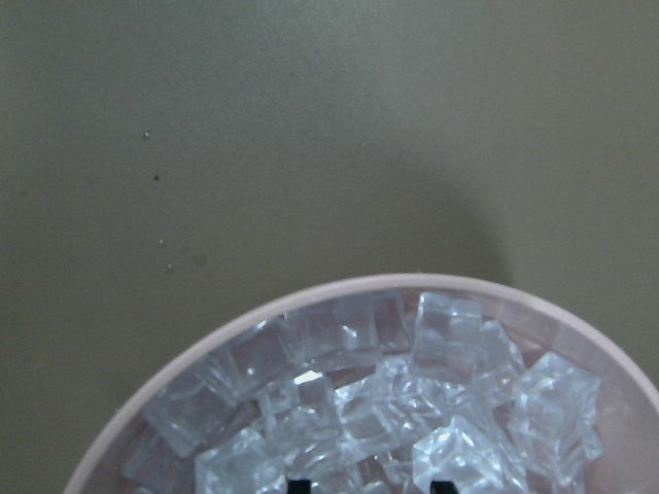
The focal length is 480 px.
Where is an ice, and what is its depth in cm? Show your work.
Pixel: (245, 465)
Opposite edges: (195, 461), (282, 461)
Size in pixels = 282 − 195 = 87 px
Actual size ≈ 3.0 cm
Distance = focal length × actual size ÷ size in pixels = 480 × 3.0 ÷ 87 = 16.6 cm
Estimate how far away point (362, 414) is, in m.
0.175
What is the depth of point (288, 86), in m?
0.212
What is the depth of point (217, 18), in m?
0.205
